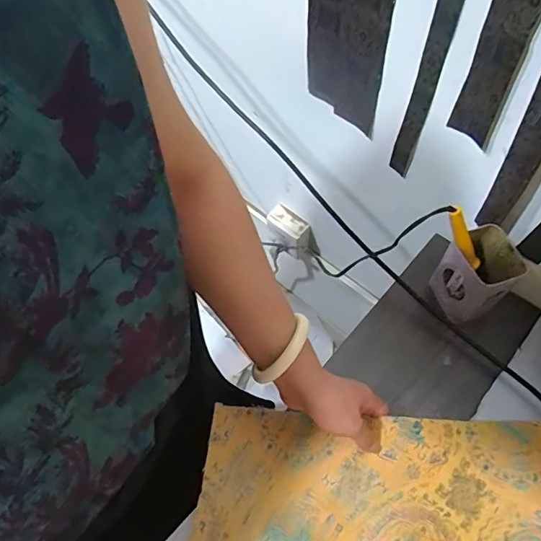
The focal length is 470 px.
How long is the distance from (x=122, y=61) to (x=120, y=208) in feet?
0.218

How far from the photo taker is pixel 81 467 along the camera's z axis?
0.297 meters

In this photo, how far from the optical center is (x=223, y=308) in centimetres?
43.9

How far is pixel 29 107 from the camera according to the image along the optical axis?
0.604 feet

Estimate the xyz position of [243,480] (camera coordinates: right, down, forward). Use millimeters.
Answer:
(-30, 234, 508)

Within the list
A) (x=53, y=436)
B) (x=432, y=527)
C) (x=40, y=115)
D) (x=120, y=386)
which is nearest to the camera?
(x=40, y=115)

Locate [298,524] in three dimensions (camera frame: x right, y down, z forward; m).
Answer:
(0.030, 0.270, 0.481)

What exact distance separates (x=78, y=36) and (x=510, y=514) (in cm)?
56.6

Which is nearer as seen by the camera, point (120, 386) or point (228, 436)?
point (120, 386)

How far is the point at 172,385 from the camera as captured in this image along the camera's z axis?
350 mm

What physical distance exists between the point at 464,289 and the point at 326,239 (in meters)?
0.389

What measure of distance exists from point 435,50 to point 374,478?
1.467ft

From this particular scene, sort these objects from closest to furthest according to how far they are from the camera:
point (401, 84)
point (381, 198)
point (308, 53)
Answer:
1. point (401, 84)
2. point (308, 53)
3. point (381, 198)

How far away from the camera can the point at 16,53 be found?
17.5cm

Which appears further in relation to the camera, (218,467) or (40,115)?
(218,467)

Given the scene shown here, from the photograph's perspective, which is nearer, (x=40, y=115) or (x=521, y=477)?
(x=40, y=115)

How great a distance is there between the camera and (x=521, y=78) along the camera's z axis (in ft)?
1.444

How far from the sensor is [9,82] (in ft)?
0.578

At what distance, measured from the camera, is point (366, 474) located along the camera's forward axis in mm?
490

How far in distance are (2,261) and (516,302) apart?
611 mm

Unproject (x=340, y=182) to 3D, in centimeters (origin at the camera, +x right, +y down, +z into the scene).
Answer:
(11.1, -13.9, 74.8)

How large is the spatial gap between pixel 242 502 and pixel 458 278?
1.156ft

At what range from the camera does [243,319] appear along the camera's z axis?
0.436 meters
